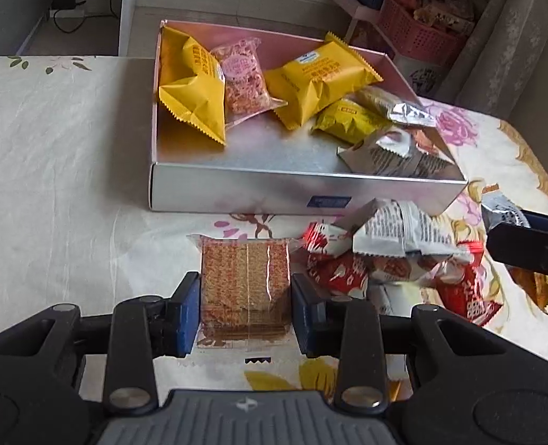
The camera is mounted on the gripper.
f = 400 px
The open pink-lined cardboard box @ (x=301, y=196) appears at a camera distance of 27 cm.
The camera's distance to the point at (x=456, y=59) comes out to 94 cm.
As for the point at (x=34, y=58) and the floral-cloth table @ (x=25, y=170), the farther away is the point at (x=34, y=58).
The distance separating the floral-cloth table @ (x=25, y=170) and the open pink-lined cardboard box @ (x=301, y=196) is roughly 20 cm.
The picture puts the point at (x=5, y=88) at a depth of 28 cm.
